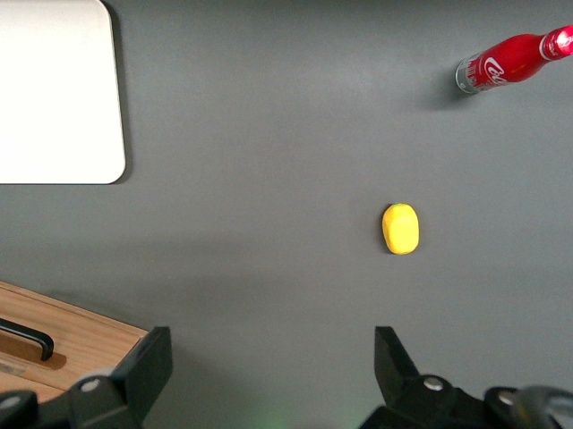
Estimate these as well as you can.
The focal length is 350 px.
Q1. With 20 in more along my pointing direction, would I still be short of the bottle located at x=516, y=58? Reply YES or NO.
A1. NO

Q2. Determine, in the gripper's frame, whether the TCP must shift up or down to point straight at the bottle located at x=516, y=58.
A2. up

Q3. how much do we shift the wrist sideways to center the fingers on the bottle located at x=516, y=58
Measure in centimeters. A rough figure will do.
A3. right: 26 cm

